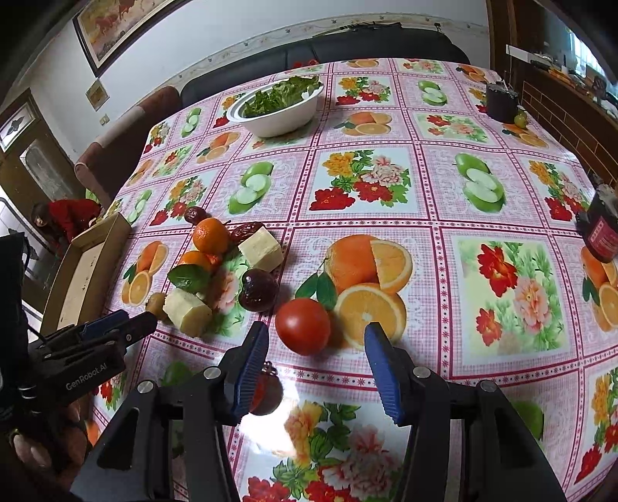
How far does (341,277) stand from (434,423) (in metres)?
0.13

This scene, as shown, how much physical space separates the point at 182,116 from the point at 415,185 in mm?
552

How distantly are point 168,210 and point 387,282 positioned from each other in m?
0.30

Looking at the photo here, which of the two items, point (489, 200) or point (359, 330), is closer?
point (359, 330)

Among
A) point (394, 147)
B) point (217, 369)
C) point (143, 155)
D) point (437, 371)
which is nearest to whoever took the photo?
point (217, 369)

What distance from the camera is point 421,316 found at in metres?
0.14

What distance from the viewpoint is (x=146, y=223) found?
0.29 meters

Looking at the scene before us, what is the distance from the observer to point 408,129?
25.6cm

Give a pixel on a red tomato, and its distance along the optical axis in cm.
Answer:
(303,326), 13.1 cm

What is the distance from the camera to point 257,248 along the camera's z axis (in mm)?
173

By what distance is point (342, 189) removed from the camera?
8.73 inches

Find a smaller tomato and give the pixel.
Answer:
(260, 388)

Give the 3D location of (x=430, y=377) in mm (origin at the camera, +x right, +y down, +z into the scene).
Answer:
(42, 41, 73)

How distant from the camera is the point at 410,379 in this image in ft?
0.24

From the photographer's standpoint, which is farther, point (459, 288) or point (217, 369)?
point (459, 288)

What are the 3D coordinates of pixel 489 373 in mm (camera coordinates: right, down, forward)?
(109, 67, 108)

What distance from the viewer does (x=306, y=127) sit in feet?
1.01

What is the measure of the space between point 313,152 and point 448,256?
0.20m

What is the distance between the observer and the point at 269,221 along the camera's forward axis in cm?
22.1
